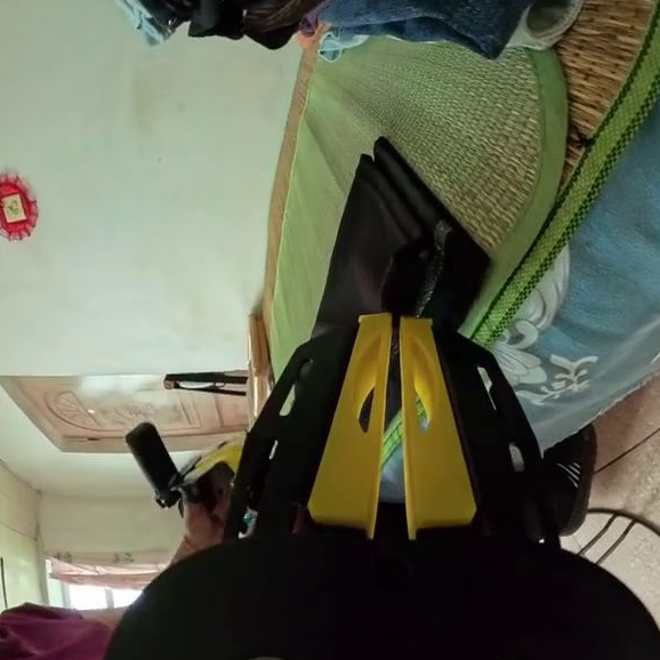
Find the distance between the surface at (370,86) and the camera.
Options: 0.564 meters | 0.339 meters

0.339 meters

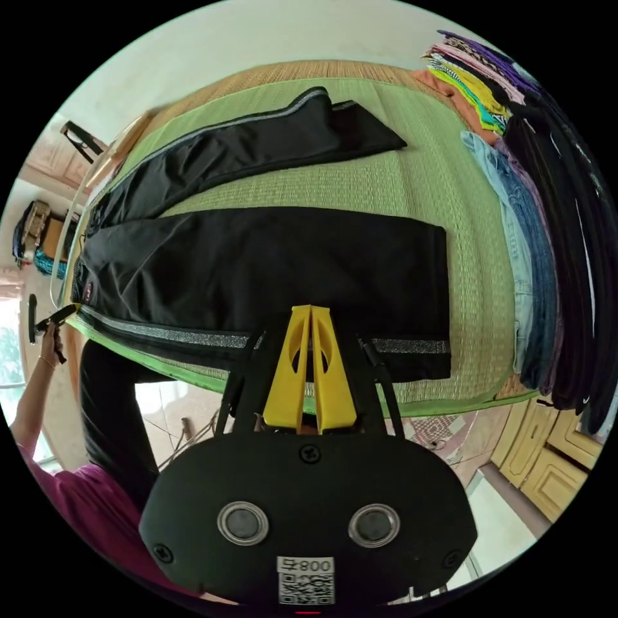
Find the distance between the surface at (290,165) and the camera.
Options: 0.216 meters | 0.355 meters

0.216 meters

